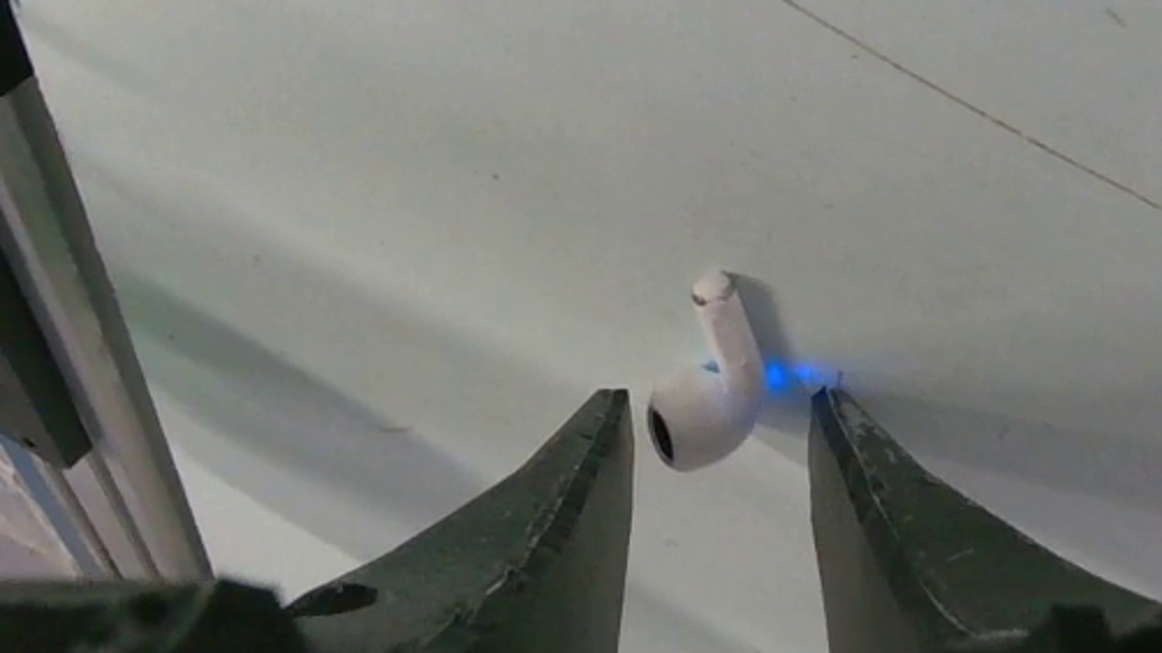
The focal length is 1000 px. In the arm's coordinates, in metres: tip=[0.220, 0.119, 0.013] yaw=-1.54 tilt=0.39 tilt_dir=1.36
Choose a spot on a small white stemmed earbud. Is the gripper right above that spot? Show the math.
Small white stemmed earbud: at (707, 401)
Going straight down, the gripper lands at: (722, 403)
Gap right in the image ~ -0.002 m
Gap up in the image ~ 0.001 m
Image right, in the arm's axes = (cos(yaw), sin(yaw)) = (cos(-1.54), sin(-1.54)) = (0.031, -1.000)
Image up, in the arm's axes = (-sin(yaw), cos(yaw)) = (1.000, 0.031)
Move = gap right * image right + gap up * image up = -0.002 * (0.031, -1.000) + 0.001 * (1.000, 0.031) = (0.001, 0.002) m
Target = tip + move = (0.220, 0.119) + (0.001, 0.002) = (0.221, 0.121) m
Length of the move = sqrt(0.001**2 + 0.002**2) = 0.002 m
Lined up (within 0.02 m)? 0.002 < 0.02, so yes
